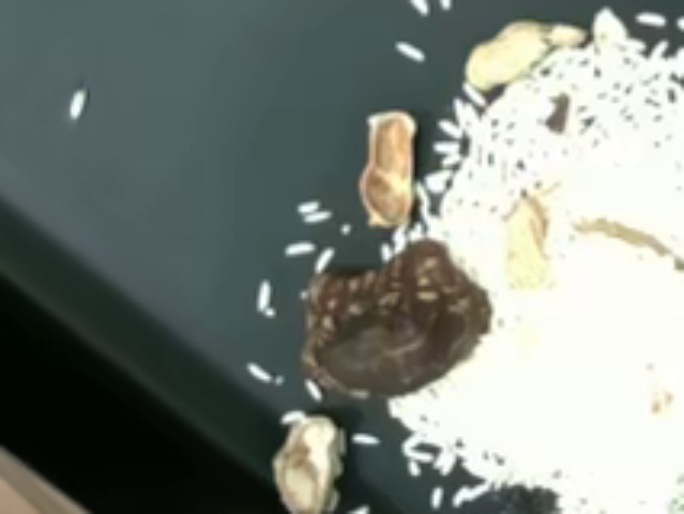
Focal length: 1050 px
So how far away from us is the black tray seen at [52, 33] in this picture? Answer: 10.1 in
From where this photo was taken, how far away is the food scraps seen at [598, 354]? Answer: 9.4 in
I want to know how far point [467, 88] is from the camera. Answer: 9.4 in
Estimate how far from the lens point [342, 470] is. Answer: 10.5 in
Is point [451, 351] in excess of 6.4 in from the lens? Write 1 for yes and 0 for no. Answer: 1
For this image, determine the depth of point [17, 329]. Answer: 10.5 in
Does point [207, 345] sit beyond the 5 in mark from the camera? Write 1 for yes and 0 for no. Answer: 1
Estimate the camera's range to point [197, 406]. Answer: 10.6 in
